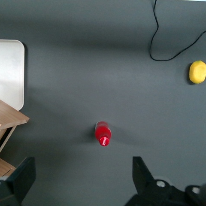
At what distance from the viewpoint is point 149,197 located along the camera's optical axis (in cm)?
8.2

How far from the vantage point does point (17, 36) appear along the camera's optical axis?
0.598 metres

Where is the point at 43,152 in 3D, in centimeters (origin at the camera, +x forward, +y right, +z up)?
(63.0, -23.0, -19.3)

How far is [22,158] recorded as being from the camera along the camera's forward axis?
2.054 ft

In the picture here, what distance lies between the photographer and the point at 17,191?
0.105m

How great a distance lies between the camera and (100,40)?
0.617 meters

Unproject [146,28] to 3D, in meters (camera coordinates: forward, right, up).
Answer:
(0.624, 0.161, 0.279)

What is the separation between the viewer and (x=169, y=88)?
642mm

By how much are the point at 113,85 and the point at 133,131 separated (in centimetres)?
19.3

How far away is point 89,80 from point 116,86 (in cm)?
10.3

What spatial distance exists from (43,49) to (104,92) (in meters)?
0.281

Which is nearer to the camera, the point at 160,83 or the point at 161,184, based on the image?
the point at 161,184

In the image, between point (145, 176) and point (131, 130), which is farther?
point (131, 130)

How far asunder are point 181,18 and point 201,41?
0.112m

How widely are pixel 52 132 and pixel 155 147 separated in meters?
0.401

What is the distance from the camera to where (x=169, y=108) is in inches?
25.46

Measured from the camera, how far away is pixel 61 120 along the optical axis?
0.626 m

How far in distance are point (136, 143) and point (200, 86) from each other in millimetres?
326

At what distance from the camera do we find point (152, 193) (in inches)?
3.52

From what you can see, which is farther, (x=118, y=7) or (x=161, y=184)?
(x=118, y=7)

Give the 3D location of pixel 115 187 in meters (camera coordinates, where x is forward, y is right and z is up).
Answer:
(0.654, 0.048, -0.335)
